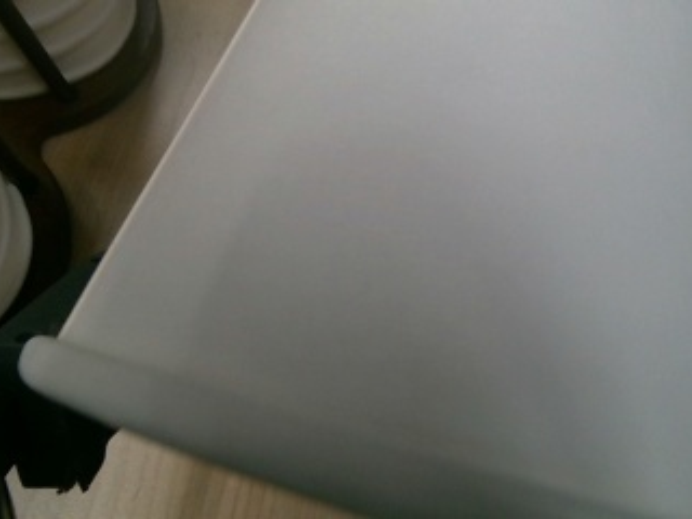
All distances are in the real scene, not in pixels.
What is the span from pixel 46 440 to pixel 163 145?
0.461 ft

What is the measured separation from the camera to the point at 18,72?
15.0 cm

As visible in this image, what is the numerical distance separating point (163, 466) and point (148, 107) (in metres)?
0.137

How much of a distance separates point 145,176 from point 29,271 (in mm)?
54

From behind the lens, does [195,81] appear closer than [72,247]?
No

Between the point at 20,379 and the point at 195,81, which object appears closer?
the point at 20,379

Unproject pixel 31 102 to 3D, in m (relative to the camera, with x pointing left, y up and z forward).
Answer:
(0.116, 0.058, 0.163)

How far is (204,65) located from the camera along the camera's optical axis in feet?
0.636

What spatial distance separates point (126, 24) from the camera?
17.4cm

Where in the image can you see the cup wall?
(453, 249)

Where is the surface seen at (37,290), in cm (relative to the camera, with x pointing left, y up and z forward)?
(10.4, -1.1, 14.9)

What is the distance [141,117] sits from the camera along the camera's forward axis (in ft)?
0.598

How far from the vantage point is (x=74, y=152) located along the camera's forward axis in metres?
0.173

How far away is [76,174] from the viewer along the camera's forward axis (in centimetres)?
17.1

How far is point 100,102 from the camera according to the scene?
0.171m

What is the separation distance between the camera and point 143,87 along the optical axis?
0.610 feet

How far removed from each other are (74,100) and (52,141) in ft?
0.063
